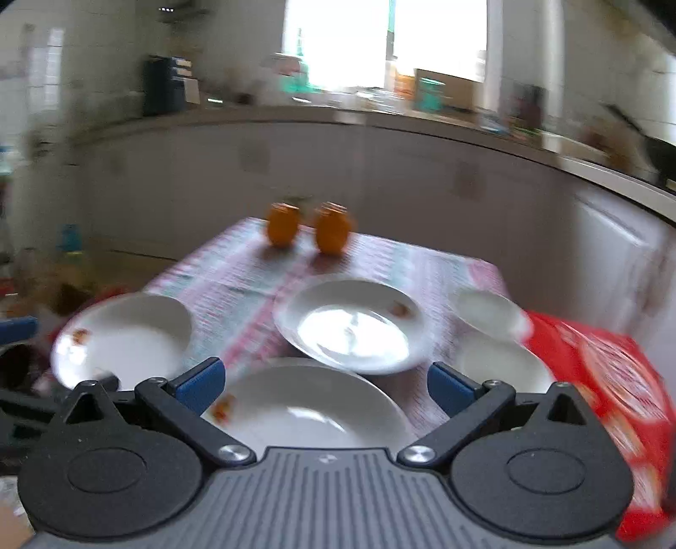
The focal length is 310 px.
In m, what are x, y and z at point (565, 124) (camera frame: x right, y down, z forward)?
(1.063, -0.736, 0.949)

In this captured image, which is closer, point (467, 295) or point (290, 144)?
point (467, 295)

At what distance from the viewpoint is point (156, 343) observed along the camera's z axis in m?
0.334

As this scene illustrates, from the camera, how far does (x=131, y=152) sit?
1.236 m

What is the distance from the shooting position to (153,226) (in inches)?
56.19

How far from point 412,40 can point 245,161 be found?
3.722ft

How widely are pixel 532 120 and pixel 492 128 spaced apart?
227 mm

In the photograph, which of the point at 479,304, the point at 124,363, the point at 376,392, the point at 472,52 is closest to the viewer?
the point at 376,392

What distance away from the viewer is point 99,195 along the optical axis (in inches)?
54.88

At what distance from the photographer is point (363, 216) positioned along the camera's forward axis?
1202 millimetres

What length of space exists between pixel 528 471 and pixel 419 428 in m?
0.250

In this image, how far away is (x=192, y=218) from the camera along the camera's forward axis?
4.454 feet

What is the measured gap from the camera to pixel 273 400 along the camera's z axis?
27.9 centimetres

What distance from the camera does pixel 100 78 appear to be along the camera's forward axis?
1184 millimetres

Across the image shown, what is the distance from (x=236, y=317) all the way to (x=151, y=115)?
1335mm

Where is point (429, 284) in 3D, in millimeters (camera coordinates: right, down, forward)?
(175, -10, 520)

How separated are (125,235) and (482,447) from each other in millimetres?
1885

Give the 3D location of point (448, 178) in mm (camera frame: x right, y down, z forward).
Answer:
(450, -414, 1051)

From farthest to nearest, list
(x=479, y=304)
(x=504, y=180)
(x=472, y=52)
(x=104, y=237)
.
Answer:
(x=104, y=237) → (x=472, y=52) → (x=504, y=180) → (x=479, y=304)

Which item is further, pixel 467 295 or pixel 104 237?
pixel 104 237

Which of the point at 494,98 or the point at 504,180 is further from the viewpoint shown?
the point at 494,98

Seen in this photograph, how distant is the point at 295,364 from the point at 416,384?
135mm

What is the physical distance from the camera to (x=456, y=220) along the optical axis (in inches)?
44.24
